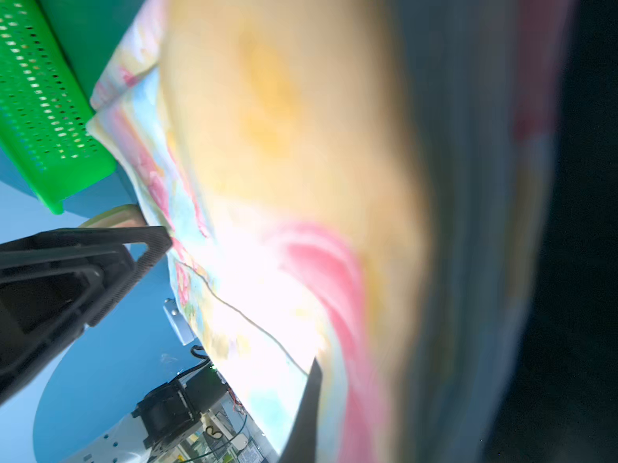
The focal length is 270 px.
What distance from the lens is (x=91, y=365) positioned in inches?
27.85

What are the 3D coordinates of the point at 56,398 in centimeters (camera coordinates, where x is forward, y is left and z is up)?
(68.2, 59.1, -36.5)

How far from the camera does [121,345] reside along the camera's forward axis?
0.74m

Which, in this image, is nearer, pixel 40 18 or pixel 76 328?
pixel 76 328

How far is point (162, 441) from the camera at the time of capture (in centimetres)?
44.2

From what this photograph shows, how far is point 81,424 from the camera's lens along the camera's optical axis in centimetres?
73.7

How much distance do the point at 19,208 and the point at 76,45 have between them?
1.160 feet

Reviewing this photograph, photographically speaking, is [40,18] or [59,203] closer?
[40,18]

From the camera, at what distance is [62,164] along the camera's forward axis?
39.6 centimetres

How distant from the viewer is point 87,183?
16.67 inches

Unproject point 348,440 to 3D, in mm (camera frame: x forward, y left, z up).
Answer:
(67, -10, -48)

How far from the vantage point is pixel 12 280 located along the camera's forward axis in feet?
0.40

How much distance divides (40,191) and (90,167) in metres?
0.07

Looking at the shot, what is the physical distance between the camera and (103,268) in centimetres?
13.9

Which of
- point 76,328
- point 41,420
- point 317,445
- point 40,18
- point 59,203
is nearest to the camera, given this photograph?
point 317,445

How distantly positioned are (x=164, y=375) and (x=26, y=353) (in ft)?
2.79

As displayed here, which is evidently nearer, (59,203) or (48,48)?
(48,48)

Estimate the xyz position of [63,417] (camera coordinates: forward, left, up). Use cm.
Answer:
(70.4, 59.3, -42.1)

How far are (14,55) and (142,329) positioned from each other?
61.9cm

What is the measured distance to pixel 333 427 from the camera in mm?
69

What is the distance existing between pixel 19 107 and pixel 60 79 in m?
0.06

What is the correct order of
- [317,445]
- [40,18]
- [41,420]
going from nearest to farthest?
[317,445]
[40,18]
[41,420]

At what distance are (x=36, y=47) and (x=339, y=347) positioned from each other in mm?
501
